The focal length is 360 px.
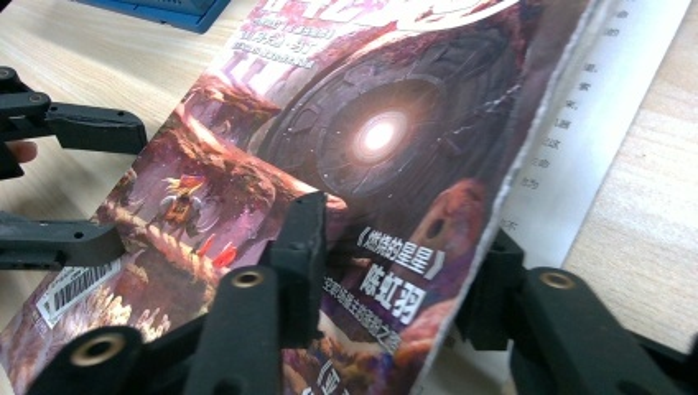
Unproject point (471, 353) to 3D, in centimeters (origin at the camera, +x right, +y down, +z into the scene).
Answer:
(3.5, 4.4, 10.1)

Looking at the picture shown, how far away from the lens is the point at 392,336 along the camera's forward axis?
0.095 metres

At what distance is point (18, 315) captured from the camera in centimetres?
16.9

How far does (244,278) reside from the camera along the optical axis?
7.1cm

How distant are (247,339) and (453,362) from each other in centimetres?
7.1

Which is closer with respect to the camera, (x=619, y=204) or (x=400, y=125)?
(x=619, y=204)

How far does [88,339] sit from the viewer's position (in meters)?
0.057

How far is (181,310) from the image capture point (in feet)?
0.411

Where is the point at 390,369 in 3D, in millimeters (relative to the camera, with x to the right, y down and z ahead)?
(11, 44, 91)

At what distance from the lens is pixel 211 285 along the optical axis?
0.403 feet

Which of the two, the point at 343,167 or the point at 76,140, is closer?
the point at 343,167

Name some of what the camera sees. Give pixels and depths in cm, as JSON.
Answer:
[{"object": "white page", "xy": [593, 124], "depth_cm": 11.5}, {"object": "raised cover", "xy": [362, 140], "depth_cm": 13.1}]

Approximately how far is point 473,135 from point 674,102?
0.067 metres

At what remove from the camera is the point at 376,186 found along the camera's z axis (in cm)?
11.7

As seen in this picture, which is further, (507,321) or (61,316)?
(61,316)

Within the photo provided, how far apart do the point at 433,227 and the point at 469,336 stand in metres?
0.025

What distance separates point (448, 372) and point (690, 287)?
0.065m

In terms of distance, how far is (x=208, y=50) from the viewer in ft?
0.693
